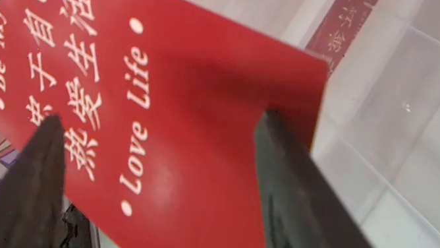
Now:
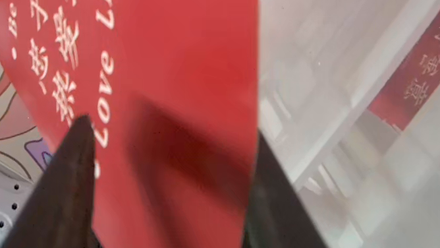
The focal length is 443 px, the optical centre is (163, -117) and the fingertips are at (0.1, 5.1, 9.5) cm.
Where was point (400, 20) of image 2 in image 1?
[306, 5]
